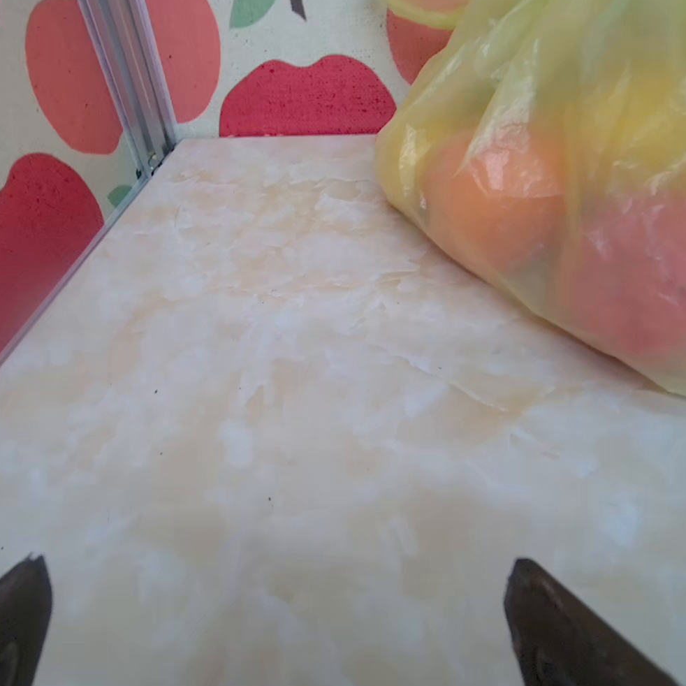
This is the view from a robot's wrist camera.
1. Can you tell whether the orange fruit at (492,192) is broader than 2.7 centimetres?
Yes
2. Determine the distance from the orange fruit at (492,192) to the plastic bag at (670,140). Answer in centimetres. Reply in plain English.
The distance from the orange fruit at (492,192) to the plastic bag at (670,140) is 6 centimetres.
